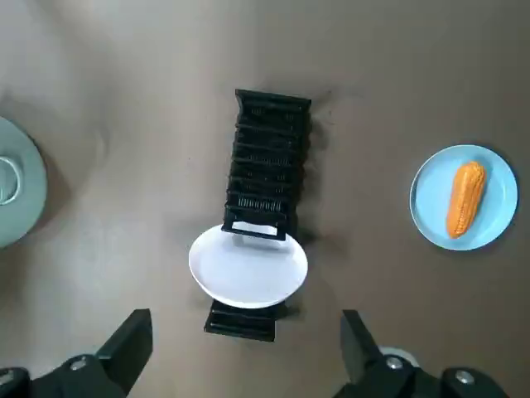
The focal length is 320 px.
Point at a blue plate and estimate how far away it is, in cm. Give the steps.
Location: (431, 186)
Edges: (463, 145), (463, 249)
Apparent size = 249 - 145 = 104 px
Actual size ~ 18.6 cm
Depth = focal length * actual size / apparent size = 320 * 18.6 / 104 = 57.2 cm
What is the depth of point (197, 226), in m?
0.597
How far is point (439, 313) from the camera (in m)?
0.596
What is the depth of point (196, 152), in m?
0.584
